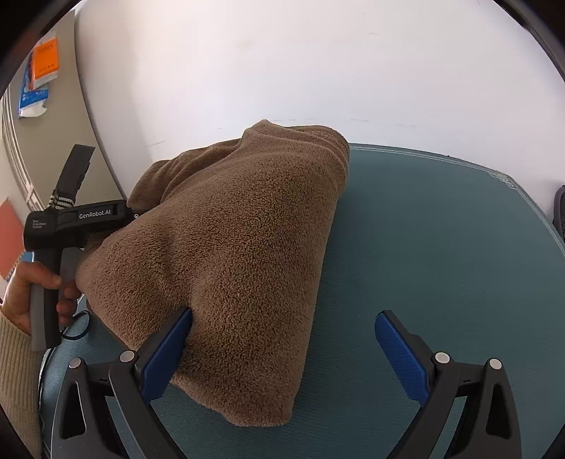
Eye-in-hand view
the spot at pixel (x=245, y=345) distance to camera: 91mm
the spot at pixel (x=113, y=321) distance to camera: 93mm
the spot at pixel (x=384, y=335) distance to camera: 93mm
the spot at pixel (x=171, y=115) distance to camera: 604mm
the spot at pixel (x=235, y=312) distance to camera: 95mm
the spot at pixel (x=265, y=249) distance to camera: 113mm
